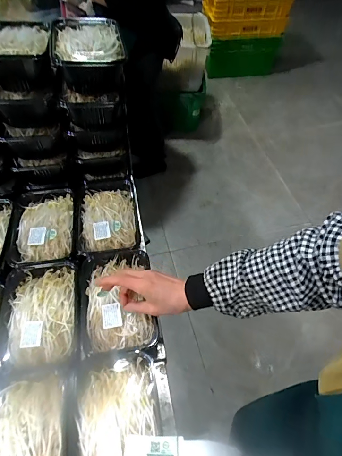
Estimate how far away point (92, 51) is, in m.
0.547
